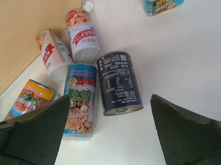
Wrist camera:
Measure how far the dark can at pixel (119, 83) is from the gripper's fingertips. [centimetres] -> That's about 8.0 centimeters.
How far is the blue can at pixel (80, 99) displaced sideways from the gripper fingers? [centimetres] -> About 5.5 centimeters left.
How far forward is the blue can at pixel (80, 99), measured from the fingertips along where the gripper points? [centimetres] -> About 5.0 centimeters along the axis.
